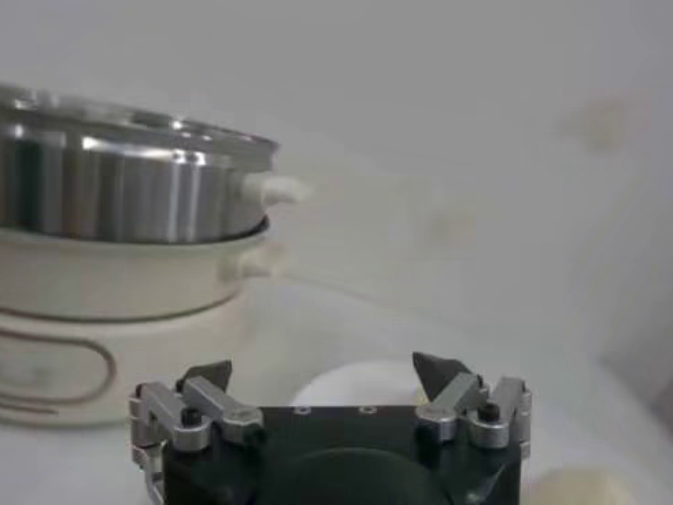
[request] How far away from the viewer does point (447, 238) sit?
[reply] 0.671 m.
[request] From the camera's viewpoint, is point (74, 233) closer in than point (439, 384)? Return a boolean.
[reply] false
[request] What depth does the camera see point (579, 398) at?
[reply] Estimated at 0.566 m.
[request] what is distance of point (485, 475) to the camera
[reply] Roughly 0.134 m from the viewpoint.
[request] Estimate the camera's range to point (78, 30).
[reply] Estimated at 0.708 m.
